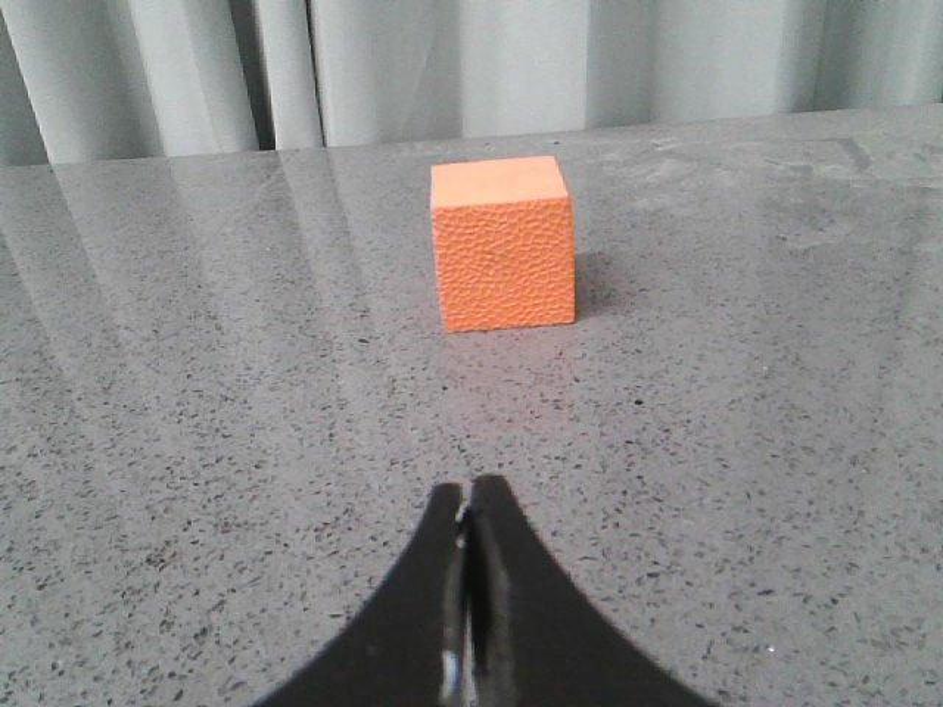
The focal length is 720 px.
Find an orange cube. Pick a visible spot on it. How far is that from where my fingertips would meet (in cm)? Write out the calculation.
Where the fingertips would meet: at (485, 535), depth ≈ 11.7 cm
Orange cube: at (503, 212), depth ≈ 29.8 cm
Forward = object depth − fingertip depth = 29.8 − 11.7 = 18.1 cm
Right of the fingertips ≈ 1.2 cm
Down from the fingertips ≈ -8.3 cm
Total distance = √(forward² + right² + down²) = √(18.1² + 1.2² + (-8.3)²) = 19.9 cm
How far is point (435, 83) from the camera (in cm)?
63.4
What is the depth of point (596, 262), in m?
0.382
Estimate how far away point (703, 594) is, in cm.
19.0
